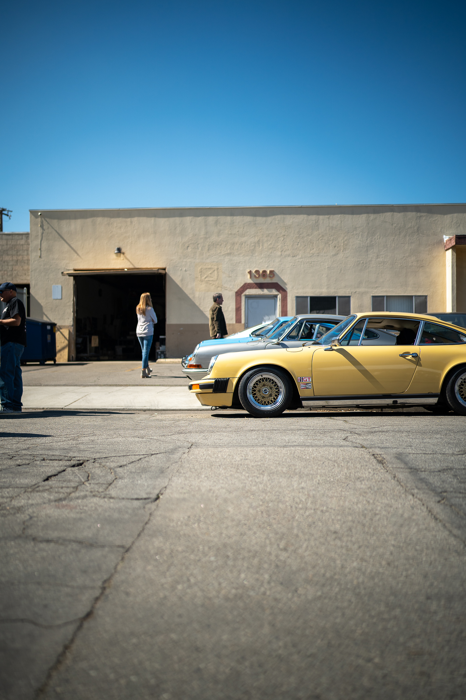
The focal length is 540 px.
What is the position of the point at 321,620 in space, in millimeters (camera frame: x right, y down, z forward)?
(341, 1046, 2072)

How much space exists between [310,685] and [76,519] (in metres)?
1.86

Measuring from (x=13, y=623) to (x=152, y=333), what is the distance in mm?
10677

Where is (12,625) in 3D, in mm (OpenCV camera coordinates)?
(-840, 1050, 2043)

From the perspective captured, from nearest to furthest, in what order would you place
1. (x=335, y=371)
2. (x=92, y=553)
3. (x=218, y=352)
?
1. (x=92, y=553)
2. (x=335, y=371)
3. (x=218, y=352)

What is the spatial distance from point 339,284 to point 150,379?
33.4ft

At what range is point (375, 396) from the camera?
7094 millimetres

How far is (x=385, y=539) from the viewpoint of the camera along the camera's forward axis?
113 inches

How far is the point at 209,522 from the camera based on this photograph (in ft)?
10.2

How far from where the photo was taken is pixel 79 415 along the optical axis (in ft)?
25.1

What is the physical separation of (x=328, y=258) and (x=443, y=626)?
61.7 feet

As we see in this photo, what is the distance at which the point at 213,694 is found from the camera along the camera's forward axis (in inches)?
65.5

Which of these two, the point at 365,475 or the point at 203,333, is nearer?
the point at 365,475

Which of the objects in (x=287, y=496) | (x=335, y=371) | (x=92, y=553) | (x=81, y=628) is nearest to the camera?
(x=81, y=628)

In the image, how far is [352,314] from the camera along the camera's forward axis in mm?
7566

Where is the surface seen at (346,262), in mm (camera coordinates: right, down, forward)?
(4261, -3271, 20094)

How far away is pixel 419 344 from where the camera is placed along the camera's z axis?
729cm

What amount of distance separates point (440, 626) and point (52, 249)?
20.6 m

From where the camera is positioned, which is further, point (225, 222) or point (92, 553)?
point (225, 222)

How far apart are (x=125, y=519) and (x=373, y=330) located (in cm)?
516

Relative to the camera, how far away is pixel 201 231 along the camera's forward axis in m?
20.2

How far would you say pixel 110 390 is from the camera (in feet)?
34.0

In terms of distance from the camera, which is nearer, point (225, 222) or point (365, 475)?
point (365, 475)
